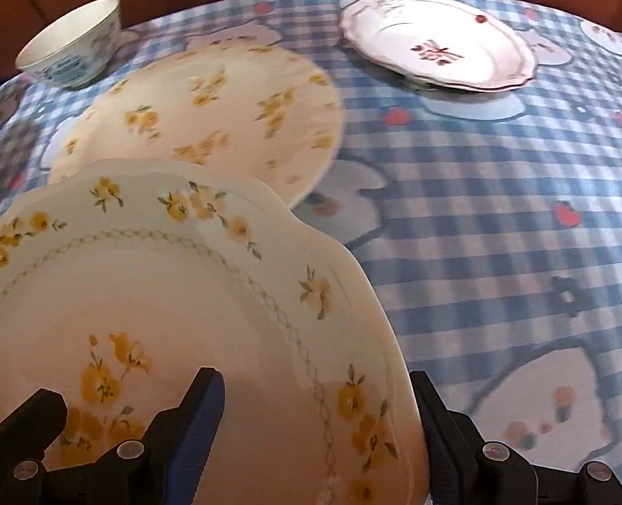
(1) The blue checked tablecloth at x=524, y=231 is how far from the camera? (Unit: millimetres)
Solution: 210
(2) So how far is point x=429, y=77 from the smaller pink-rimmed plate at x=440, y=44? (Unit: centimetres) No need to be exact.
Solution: 11
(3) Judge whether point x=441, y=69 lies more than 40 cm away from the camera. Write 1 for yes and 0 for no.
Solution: 0
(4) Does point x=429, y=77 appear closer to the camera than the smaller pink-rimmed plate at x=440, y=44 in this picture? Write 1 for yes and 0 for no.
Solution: 1
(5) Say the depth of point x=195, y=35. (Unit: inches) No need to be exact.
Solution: 13
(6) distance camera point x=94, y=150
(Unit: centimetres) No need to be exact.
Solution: 23
